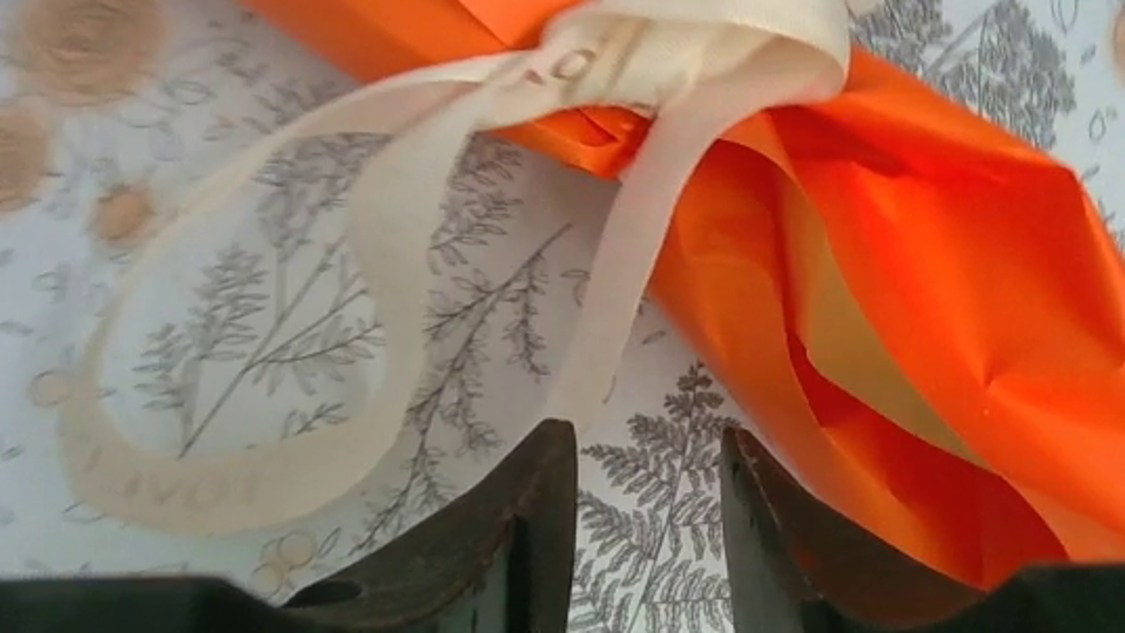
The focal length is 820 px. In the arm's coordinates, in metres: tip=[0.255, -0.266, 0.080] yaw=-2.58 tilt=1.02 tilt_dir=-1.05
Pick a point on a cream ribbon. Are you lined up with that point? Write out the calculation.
Cream ribbon: at (719, 26)
Where the gripper would land if lowered straight down: (633, 447)
Error right in the image ≈ 0.015 m
Error up in the image ≈ 0.080 m
Image right, in the arm's axes = (cos(yaw), sin(yaw)) = (cos(-2.58), sin(-2.58)) = (-0.846, -0.533)
Image up, in the arm's axes = (-sin(yaw), cos(yaw)) = (0.533, -0.846)
Move = error right × image right + error up × image up = 0.015 × (-0.846, -0.533) + 0.080 × (0.533, -0.846) = (0.030, -0.076) m
Target = tip + move = (0.255, -0.266) + (0.030, -0.076) = (0.285, -0.342) m
Distance to move = √(0.030² + (-0.076)²) = 0.082 m
Lined up (within 0.02 m)? 0.082 ≥ 0.02, so no
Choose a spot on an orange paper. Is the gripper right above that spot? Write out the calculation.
Orange paper: at (883, 252)
Where the gripper would land if lowered straight down: (633, 447)
Error right in the image ≈ 0.055 m
Error up in the image ≈ 0.042 m
Image right, in the arm's axes = (cos(yaw), sin(yaw)) = (cos(-2.58), sin(-2.58)) = (-0.846, -0.533)
Image up, in the arm's axes = (-sin(yaw), cos(yaw)) = (0.533, -0.846)
Move = error right × image right + error up × image up = 0.055 × (-0.846, -0.533) + 0.042 × (0.533, -0.846) = (-0.024, -0.065) m
Target = tip + move = (0.255, -0.266) + (-0.024, -0.065) = (0.231, -0.331) m
Distance to move = √((-0.024)² + (-0.065)²) = 0.069 m
Lined up (within 0.02 m)? 0.069 ≥ 0.02, so no
